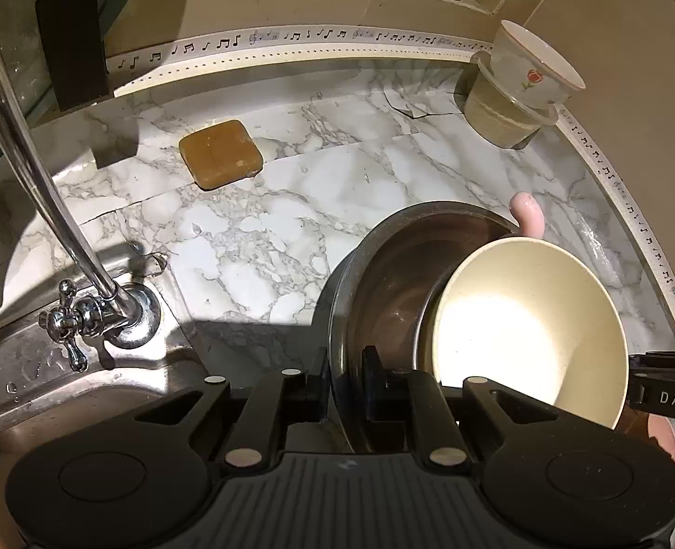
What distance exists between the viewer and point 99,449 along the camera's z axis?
2.09 inches

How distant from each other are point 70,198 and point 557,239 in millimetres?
450

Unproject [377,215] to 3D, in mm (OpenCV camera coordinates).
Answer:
(30, -44, 256)

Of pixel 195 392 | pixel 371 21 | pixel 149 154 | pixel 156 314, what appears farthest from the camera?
pixel 371 21

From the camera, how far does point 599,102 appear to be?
29.2cm

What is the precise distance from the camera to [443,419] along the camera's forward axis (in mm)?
72

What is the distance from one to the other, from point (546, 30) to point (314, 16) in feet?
1.035

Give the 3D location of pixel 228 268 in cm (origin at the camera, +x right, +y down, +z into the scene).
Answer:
(-6.6, -0.4, 20.6)

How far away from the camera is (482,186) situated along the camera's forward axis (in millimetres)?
315

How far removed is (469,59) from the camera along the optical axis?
0.334 metres

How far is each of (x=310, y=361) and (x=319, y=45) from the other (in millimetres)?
241

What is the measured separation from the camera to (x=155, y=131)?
8.65 inches

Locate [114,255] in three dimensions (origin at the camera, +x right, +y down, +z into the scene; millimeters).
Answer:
(-139, -11, 185)

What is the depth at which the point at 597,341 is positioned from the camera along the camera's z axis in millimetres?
140

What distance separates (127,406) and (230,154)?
18.0cm

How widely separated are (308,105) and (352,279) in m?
0.208

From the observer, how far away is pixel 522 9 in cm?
28.9

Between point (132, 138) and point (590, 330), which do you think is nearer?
point (590, 330)

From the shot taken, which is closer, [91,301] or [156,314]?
[91,301]

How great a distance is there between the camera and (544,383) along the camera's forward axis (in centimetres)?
15.0

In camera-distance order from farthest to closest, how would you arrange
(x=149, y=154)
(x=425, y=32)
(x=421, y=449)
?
1. (x=425, y=32)
2. (x=149, y=154)
3. (x=421, y=449)

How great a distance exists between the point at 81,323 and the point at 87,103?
0.400 feet

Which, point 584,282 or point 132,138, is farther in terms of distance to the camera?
point 132,138
